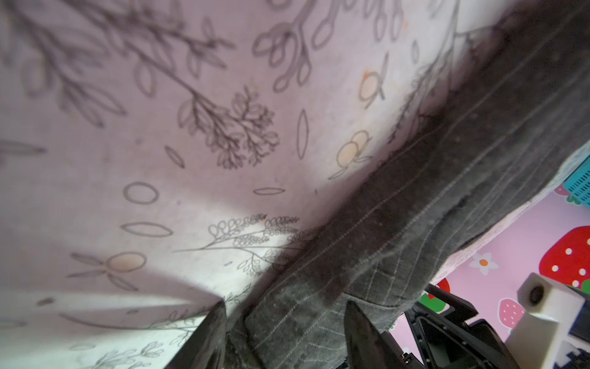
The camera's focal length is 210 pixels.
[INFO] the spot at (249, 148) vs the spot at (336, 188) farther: the spot at (336, 188)
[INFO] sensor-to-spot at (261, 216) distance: 7.0 centimetres
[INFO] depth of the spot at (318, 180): 7.2 centimetres
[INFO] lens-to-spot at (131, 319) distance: 7.1 centimetres
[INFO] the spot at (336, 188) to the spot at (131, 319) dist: 8.5 centimetres
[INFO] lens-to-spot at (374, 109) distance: 6.3 centimetres
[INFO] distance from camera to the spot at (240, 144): 5.0 centimetres
